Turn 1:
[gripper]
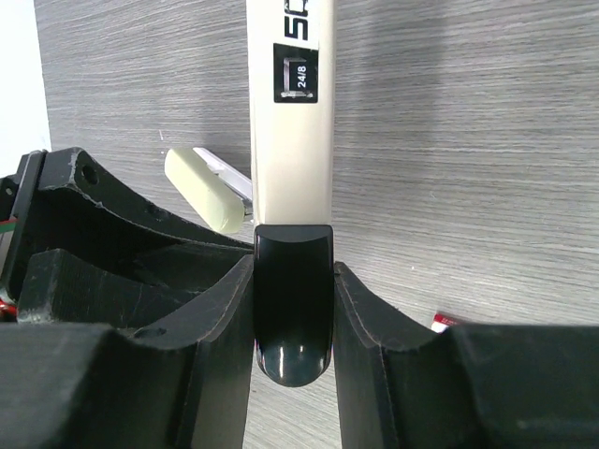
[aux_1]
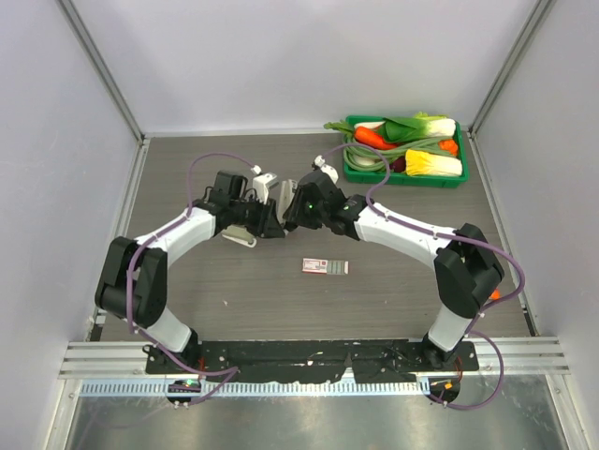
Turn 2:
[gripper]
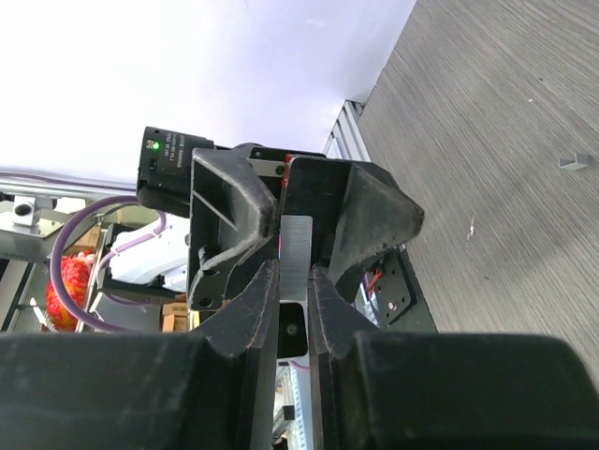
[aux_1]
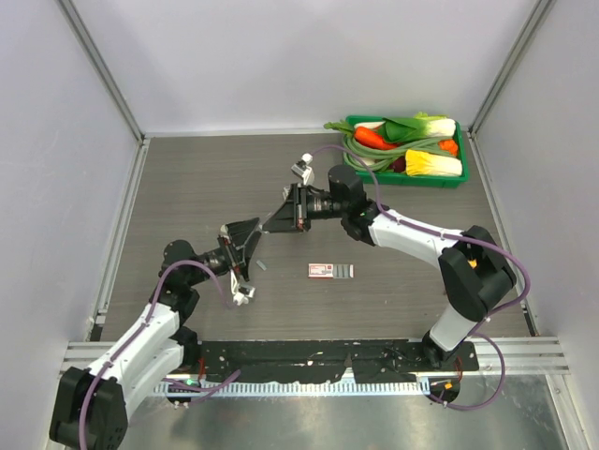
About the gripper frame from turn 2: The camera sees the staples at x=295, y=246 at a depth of 149 mm.
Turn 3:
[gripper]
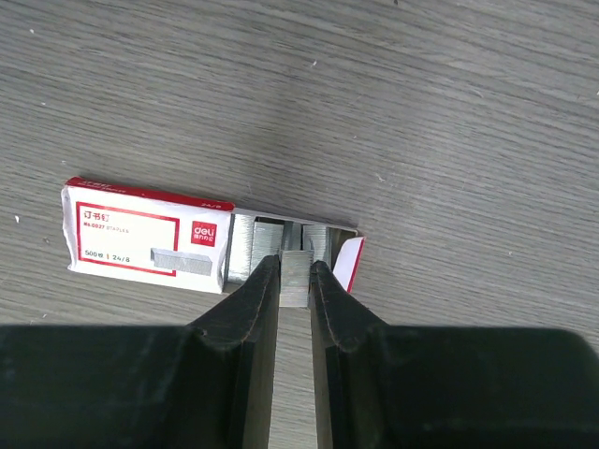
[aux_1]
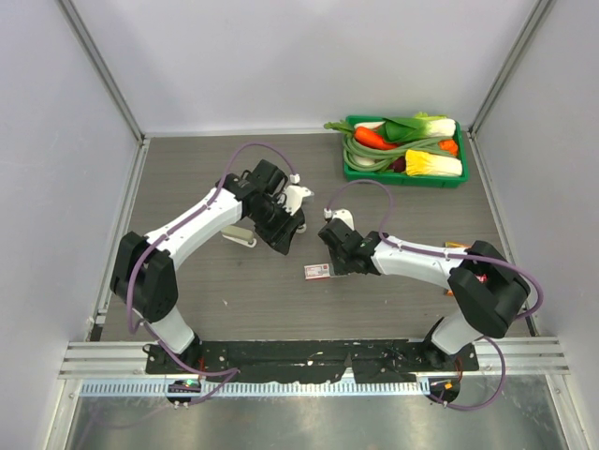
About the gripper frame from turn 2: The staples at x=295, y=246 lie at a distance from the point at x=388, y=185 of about 67 mm.
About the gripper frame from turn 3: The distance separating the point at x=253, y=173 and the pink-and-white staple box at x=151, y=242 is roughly 51 mm.
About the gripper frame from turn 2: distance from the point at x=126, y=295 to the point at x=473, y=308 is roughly 426 mm
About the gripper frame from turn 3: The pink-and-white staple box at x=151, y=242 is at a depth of 151 mm.
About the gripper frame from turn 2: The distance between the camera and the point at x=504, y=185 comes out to 329 mm.
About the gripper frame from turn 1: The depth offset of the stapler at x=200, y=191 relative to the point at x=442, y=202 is 46 mm.
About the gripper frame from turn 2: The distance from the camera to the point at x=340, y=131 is 692 mm.
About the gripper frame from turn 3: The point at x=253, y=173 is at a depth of 154 mm.
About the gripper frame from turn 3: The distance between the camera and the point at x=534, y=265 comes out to 168 mm.
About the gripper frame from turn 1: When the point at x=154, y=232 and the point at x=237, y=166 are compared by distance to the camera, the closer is the point at x=154, y=232.
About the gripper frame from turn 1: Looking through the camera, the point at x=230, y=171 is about 312 mm away.
